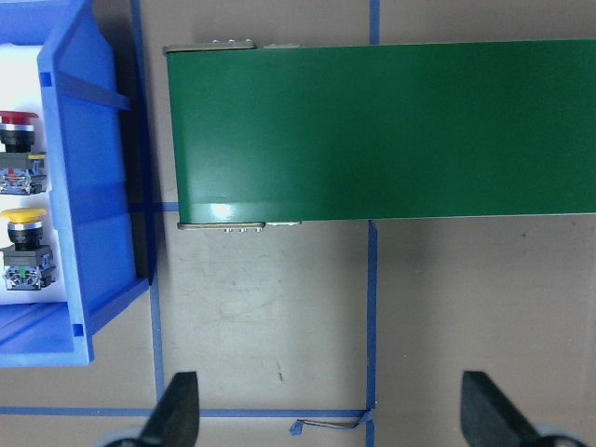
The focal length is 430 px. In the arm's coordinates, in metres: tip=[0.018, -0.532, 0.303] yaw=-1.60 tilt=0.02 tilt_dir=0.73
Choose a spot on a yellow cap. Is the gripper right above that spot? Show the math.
Yellow cap: at (20, 214)
Spot straight below the gripper: (318, 250)
Offset right in the image ~ -0.285 m
Offset up in the image ~ 0.048 m
Image right, in the arm's axes = (cos(yaw), sin(yaw)) = (cos(-1.60), sin(-1.60)) = (-0.029, -1.000)
Image up, in the arm's axes = (-sin(yaw), cos(yaw)) = (1.000, -0.029)
Move = offset right * image right + offset up * image up = -0.285 * (-0.029, -1.000) + 0.048 * (1.000, -0.029) = (0.056, 0.284) m
New position = tip + move = (0.018, -0.532) + (0.056, 0.284) = (0.074, -0.248) m
Distance to move = sqrt(0.056**2 + 0.284**2) = 0.289 m
Lined up (within 0.02 m)? 0.289 >= 0.02, so no
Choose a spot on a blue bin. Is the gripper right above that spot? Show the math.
Blue bin: at (42, 334)
Spot straight below the gripper: (318, 250)
Offset right in the image ~ -0.243 m
Offset up in the image ~ -0.054 m
Image right, in the arm's axes = (cos(yaw), sin(yaw)) = (cos(-1.60), sin(-1.60)) = (-0.029, -1.000)
Image up, in the arm's axes = (-sin(yaw), cos(yaw)) = (1.000, -0.029)
Move = offset right * image right + offset up * image up = -0.243 * (-0.029, -1.000) + (-0.054) * (1.000, -0.029) = (-0.047, 0.245) m
New position = tip + move = (0.018, -0.532) + (-0.047, 0.245) = (-0.029, -0.287) m
Distance to move = sqrt((-0.047)**2 + 0.245**2) = 0.249 m
Lined up (within 0.02 m)? 0.249 >= 0.02, so no
